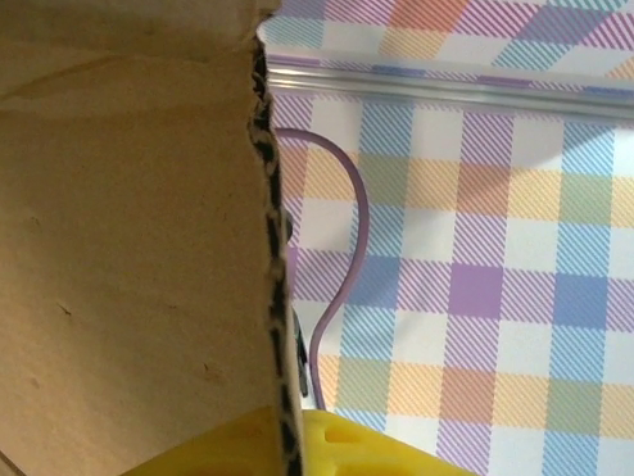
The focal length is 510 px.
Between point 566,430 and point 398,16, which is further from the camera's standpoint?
point 566,430

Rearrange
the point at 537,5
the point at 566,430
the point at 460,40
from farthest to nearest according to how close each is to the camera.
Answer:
the point at 566,430 → the point at 460,40 → the point at 537,5

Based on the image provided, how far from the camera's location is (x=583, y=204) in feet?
2.91

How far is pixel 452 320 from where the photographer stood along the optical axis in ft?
2.84

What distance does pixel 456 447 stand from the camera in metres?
0.85

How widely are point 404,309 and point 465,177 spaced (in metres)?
0.25

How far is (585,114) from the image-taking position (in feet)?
2.91

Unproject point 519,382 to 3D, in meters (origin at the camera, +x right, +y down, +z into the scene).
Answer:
(0.339, 0.244, 0.858)

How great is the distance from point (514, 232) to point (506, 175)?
101mm

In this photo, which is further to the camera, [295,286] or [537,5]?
[295,286]

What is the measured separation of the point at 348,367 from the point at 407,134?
415 mm

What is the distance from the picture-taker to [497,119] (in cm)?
89.5

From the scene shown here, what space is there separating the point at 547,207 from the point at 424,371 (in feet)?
1.16

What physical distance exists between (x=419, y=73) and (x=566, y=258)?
15.84 inches

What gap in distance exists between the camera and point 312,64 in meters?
0.85

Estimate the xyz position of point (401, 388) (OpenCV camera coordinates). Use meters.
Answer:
(0.141, 0.253, 0.854)

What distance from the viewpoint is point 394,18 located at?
68.8 centimetres

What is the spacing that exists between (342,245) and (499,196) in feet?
0.94

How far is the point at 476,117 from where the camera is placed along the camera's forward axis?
0.89 metres

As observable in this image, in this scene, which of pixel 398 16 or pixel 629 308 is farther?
pixel 629 308

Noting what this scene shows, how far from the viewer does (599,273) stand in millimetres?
876

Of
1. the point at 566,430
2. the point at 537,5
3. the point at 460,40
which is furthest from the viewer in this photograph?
the point at 566,430

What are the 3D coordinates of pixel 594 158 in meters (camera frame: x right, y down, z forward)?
(0.481, -0.138, 0.895)
